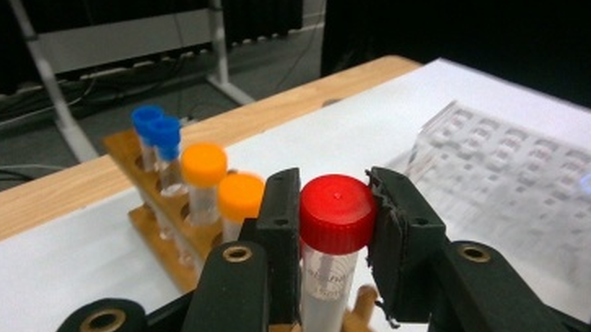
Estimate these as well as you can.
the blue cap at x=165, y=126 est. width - 1.5 cm
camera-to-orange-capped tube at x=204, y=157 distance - 16.2 cm
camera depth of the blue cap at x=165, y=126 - 19.0 cm
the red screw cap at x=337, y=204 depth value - 9.2 cm
